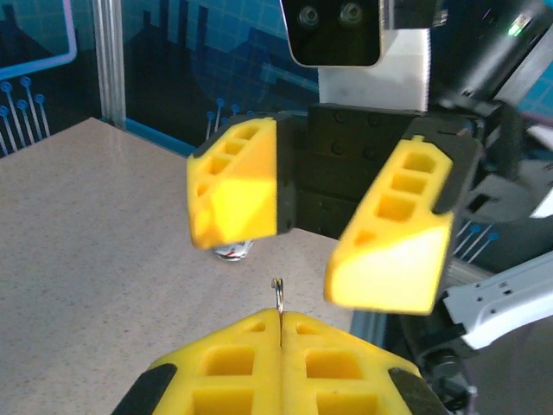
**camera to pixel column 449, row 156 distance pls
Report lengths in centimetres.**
11 centimeters.

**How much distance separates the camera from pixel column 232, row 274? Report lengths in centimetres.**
56 centimeters.

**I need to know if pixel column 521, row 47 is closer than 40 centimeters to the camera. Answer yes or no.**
Yes.

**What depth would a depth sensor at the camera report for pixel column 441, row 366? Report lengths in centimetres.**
39 centimeters.

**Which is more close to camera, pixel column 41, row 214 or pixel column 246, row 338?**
Pixel column 246, row 338.

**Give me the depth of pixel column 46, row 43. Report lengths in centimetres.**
61 centimeters.

